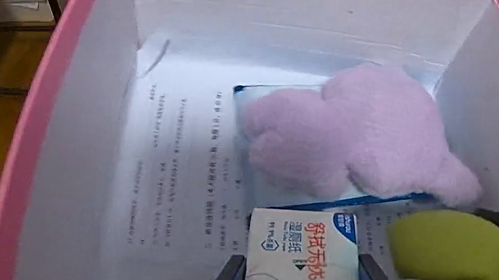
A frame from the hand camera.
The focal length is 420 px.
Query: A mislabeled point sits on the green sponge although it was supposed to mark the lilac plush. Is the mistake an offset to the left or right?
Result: Right
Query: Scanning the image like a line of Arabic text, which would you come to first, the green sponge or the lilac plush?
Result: The green sponge
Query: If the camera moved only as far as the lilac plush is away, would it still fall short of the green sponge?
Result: No
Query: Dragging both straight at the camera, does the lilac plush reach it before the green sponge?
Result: No
